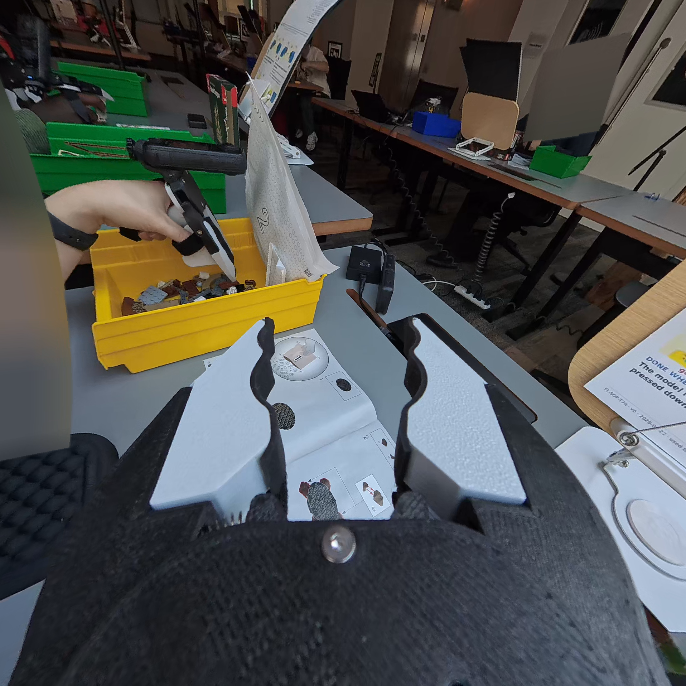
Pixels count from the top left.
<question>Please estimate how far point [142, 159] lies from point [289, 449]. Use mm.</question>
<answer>~376 mm</answer>
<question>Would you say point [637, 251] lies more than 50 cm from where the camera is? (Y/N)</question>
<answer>Y</answer>
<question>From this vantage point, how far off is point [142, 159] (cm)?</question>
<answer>33.4 cm or so.</answer>
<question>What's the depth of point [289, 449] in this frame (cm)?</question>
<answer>Its depth is about 33.1 cm.</answer>
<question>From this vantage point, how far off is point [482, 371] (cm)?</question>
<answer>It's about 47.2 cm away.</answer>
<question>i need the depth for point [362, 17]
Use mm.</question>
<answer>4256 mm.</answer>
